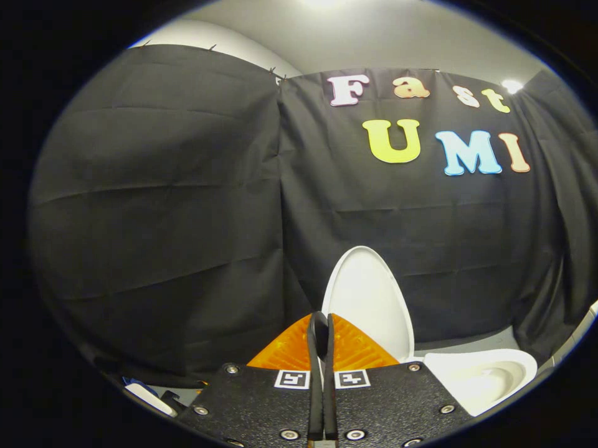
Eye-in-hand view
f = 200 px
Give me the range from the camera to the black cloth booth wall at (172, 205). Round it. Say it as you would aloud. Sixty-two centimetres.
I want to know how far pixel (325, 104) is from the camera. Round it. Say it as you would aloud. One hundred eleven centimetres.
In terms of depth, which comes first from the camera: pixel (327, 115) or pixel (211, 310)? Pixel (211, 310).
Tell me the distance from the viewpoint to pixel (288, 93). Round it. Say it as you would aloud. One hundred sixteen centimetres.
